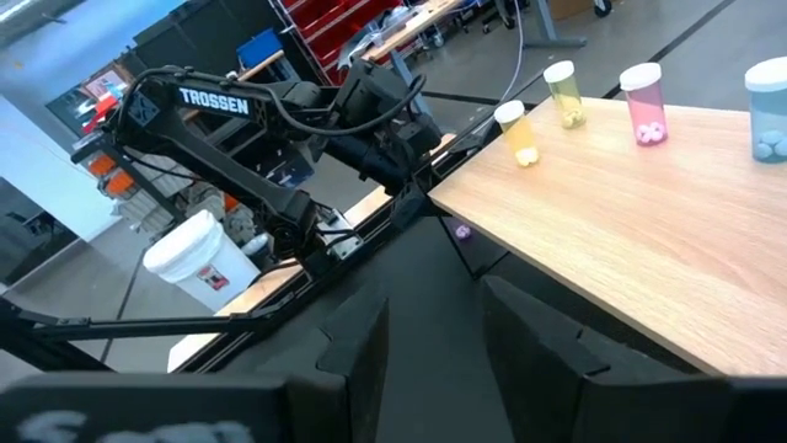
Operator: Which direction, left or right, is a sideways-moving arm going if it passes over the yellow bottle at <509, 112> before the pink bottle at <641, 78>?
Robot: right
Operator: Should a gripper that must stay clear of the pink bottle at <641, 78> avoid moving left from the yellow bottle at <509, 112>, as seen by the camera?
Robot: no
